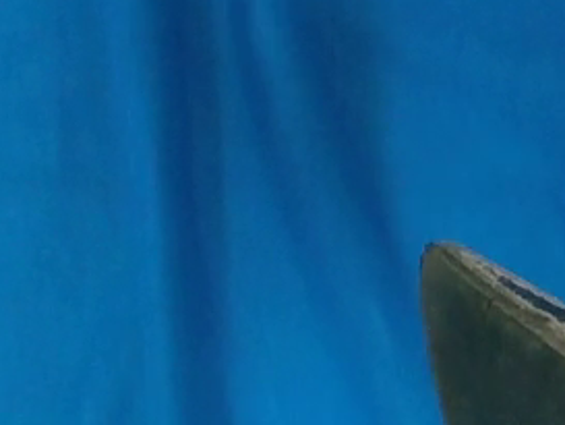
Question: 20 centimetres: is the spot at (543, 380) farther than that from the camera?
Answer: No.

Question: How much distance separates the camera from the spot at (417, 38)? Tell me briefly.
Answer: About 21.3 centimetres from the camera.

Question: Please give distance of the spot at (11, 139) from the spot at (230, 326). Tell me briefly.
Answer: 7.3 centimetres

